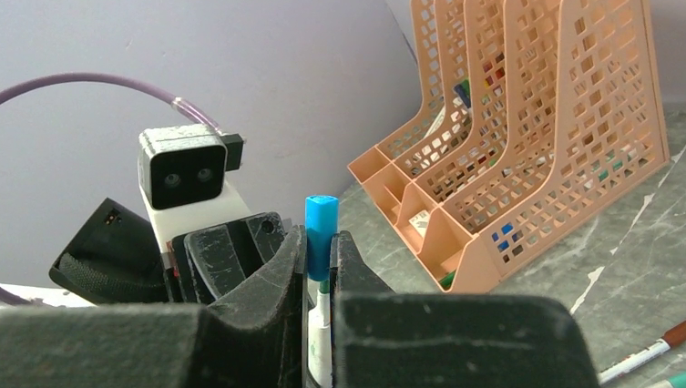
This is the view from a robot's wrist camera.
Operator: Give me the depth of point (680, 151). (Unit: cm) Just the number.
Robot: 49
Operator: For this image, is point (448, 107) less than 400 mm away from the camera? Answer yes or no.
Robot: No
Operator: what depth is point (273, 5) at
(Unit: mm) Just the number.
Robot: 709
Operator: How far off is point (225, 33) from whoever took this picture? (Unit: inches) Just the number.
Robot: 27
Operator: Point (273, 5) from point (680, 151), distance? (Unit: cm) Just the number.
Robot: 65
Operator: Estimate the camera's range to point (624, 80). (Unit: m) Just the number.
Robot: 0.41
